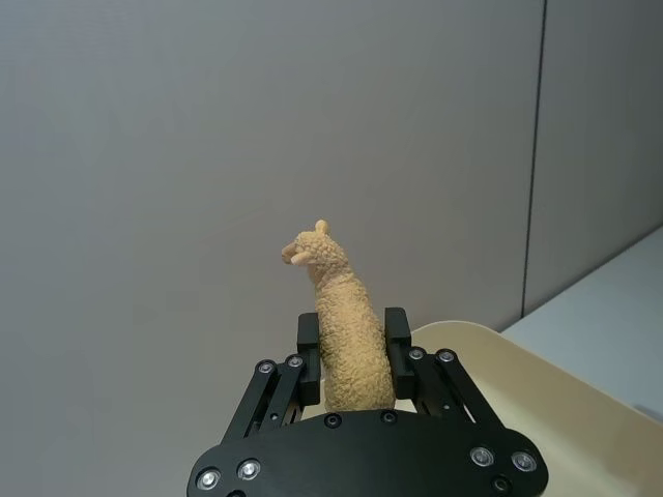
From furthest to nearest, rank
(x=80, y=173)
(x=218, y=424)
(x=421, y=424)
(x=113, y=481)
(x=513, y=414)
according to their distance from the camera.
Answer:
(x=513, y=414)
(x=218, y=424)
(x=113, y=481)
(x=80, y=173)
(x=421, y=424)

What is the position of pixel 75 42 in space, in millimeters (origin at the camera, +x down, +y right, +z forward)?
(-99, -128, 200)

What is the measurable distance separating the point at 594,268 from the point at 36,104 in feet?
2.42

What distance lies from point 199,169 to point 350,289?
13.6cm

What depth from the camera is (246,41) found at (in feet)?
0.81

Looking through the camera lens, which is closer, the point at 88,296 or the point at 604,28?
the point at 88,296

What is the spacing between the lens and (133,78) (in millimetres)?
218

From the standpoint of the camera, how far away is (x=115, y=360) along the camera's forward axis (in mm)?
258

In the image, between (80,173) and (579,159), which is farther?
(579,159)

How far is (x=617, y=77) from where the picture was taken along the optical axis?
1.685ft

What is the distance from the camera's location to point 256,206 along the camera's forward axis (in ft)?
0.93

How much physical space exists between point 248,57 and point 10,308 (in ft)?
0.64

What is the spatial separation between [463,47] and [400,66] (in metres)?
0.07

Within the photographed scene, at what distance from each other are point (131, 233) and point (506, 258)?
42.3 centimetres

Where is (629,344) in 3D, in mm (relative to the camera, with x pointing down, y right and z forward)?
(126, 365, 498)

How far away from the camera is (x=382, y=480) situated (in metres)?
0.10

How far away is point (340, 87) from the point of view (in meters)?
0.29

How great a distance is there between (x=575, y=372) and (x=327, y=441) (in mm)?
457

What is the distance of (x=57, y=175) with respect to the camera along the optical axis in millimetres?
210

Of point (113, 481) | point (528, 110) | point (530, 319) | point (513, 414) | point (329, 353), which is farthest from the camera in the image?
point (530, 319)

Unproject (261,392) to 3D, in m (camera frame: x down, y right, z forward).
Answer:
(0.053, -0.025, 0.142)

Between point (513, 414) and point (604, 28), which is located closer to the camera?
point (513, 414)

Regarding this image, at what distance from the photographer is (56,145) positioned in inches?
8.11
